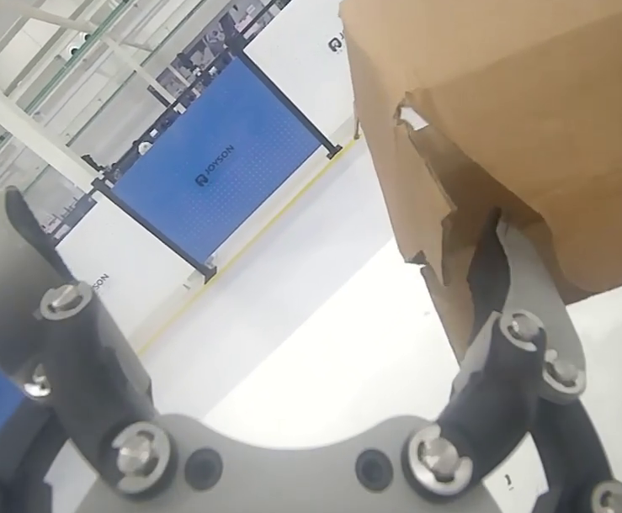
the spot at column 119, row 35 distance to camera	4.27 meters
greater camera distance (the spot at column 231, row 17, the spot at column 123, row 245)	the spot at column 231, row 17
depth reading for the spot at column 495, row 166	0.10 meters
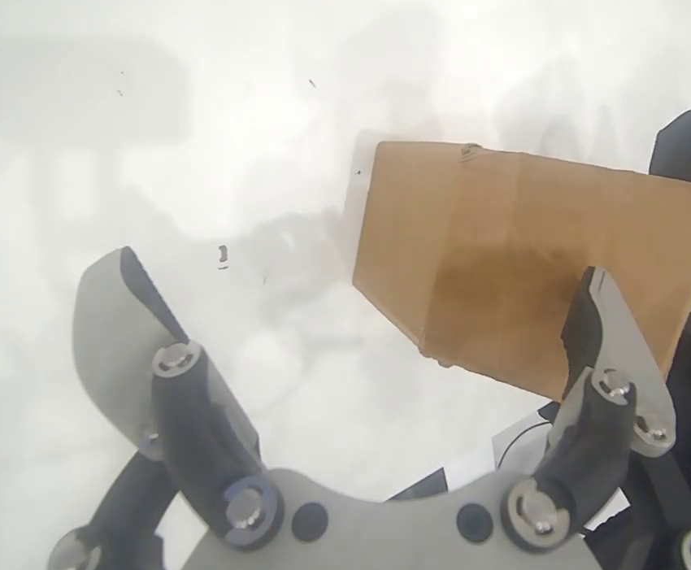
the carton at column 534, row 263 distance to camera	0.12 meters
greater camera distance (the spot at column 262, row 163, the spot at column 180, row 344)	the spot at column 262, row 163
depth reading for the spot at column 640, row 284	0.11 meters
